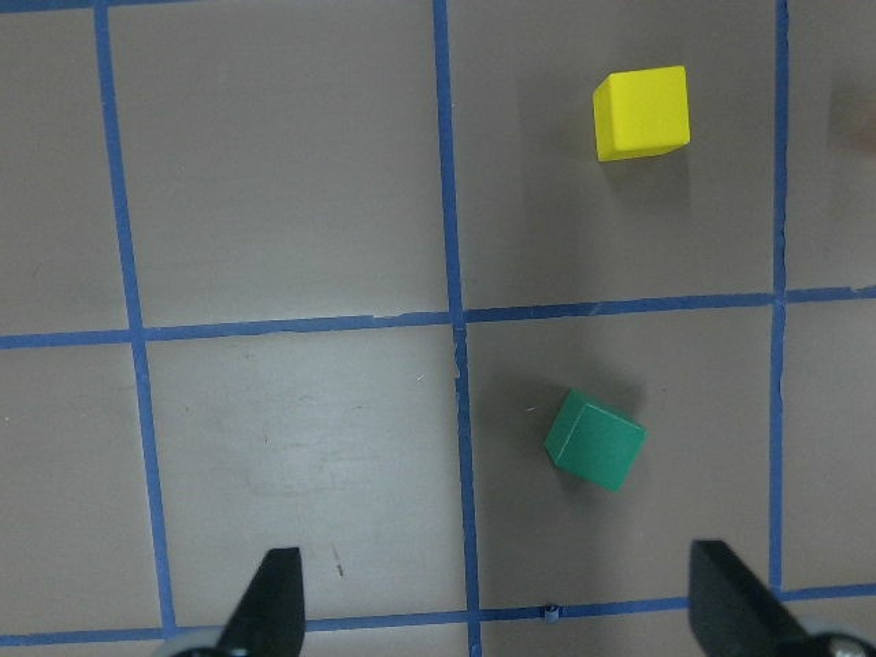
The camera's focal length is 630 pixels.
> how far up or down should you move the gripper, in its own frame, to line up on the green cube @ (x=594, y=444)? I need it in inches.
down: 2.0
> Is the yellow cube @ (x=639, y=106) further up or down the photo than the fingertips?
up
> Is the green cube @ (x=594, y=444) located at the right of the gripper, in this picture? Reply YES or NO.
YES
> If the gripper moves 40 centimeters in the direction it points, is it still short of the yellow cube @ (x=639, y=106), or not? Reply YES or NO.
NO
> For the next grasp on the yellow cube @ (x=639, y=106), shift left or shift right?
right
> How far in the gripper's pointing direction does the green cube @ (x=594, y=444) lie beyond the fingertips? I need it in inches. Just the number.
10.7
